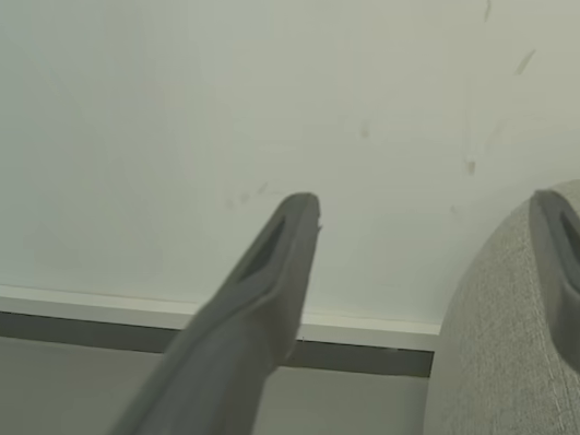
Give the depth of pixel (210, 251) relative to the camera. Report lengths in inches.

20.4in

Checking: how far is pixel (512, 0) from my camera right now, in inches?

13.1in

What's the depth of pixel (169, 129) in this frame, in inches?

18.3in

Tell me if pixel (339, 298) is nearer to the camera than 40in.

yes

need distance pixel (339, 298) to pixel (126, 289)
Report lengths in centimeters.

20.6cm

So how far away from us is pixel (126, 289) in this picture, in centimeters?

56.9cm

